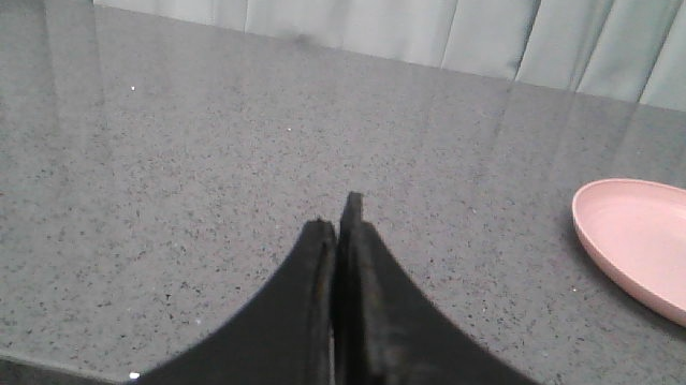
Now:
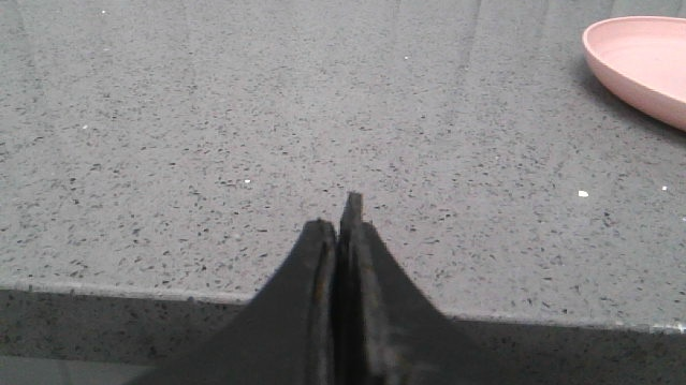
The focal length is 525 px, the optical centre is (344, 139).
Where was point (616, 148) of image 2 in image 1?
[581, 311]
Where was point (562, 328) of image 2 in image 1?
out of view
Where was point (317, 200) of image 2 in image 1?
hidden
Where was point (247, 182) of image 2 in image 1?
hidden
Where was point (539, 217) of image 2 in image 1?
hidden
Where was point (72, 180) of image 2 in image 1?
[166, 296]
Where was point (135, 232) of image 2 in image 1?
hidden
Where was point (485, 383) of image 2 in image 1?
on the gripper
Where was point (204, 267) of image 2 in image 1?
hidden
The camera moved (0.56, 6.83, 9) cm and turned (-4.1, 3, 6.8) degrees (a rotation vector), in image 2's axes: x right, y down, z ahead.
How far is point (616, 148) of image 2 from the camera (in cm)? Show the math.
Same point in image 1: (581, 311)
Lens distortion: small
Corrected for the turn = (581, 311) rotated by (4.1, -3, -6.8) degrees = (560, 241)
Parallax in y = 241 - 148 = 93 px
Pixels from centre = 241 - 139 = 102 px
Depth = (focal length · move down - pixels from centre · move ahead) / parallax = (525 · 6.83 - 102 · 9) / 93 = (3585.75 - 918) / 93 = 2667.75 / 93 = 28.7 cm
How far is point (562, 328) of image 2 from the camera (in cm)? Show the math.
Same point in image 1: out of view, so can't triangulate
Depth ≈ 18.4 cm
